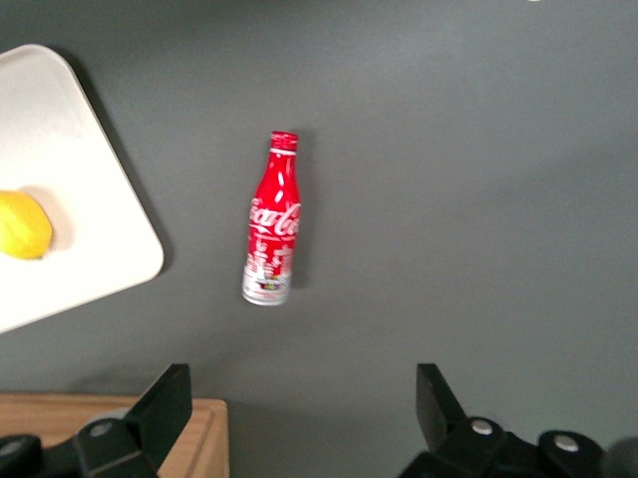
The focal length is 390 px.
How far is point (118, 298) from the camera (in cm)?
46.6
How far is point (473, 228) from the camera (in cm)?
45.6
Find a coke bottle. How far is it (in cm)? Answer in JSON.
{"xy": [271, 220], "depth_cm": 39.5}
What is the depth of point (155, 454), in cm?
11.1
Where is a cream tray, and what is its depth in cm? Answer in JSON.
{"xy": [91, 199], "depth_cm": 43.1}
